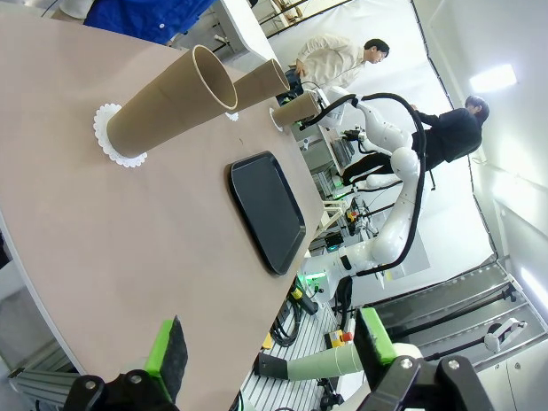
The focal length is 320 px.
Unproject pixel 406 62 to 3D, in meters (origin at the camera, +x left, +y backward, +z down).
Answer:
(-1.405, -2.989, -1.526)

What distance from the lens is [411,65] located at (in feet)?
9.85

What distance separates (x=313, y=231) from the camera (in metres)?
1.06

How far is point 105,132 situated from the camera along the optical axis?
14.44 inches

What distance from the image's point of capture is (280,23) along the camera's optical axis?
11.607 ft

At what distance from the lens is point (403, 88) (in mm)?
3134

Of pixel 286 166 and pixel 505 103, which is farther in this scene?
pixel 505 103

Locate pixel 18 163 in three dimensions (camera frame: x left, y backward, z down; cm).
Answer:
(24.9, -24.0, -4.2)

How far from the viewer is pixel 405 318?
3945mm

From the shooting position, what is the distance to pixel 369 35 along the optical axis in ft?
9.27

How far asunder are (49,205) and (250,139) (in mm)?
612

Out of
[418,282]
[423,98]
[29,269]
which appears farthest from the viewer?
[418,282]

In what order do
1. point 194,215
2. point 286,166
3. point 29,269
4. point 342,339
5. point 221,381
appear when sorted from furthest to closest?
point 342,339, point 286,166, point 194,215, point 221,381, point 29,269

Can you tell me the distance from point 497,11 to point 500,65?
58.7 centimetres

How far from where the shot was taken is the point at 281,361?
0.81 metres

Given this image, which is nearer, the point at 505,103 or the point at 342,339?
the point at 342,339

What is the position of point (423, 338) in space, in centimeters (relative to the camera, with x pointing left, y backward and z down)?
(-183.8, -342.7, 163.6)

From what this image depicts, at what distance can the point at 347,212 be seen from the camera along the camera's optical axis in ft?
9.08

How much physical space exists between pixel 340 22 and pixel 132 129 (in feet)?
10.07

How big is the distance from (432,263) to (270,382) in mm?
3316

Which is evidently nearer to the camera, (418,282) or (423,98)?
(423,98)

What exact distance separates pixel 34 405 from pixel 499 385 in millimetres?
3495

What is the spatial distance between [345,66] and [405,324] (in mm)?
3114
